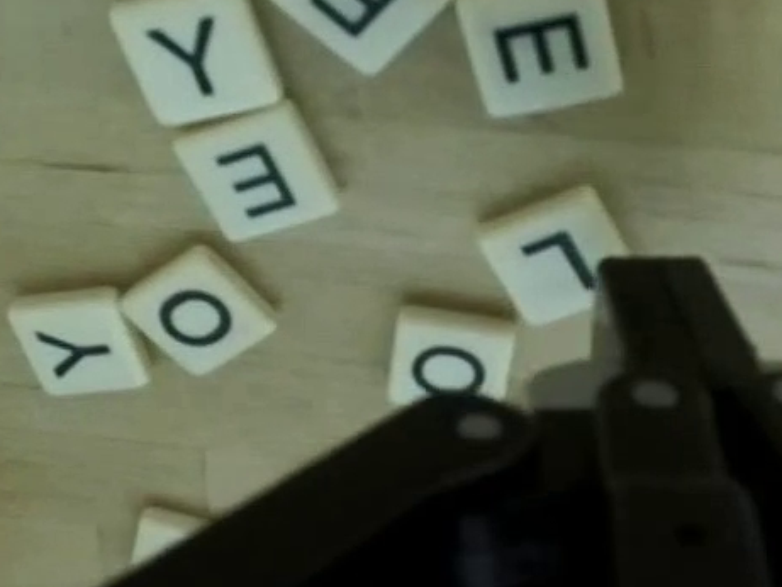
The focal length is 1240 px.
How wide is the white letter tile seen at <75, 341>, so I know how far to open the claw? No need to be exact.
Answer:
Looks like 2 cm.
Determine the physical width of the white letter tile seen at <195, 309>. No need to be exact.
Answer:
Just about 2 cm.
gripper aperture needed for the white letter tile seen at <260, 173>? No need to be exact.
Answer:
It measures about 2 cm.
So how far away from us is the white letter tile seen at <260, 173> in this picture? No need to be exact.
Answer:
It's about 18 cm away.
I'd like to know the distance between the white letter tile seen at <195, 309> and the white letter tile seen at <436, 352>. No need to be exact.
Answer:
Straight line: 4 cm.
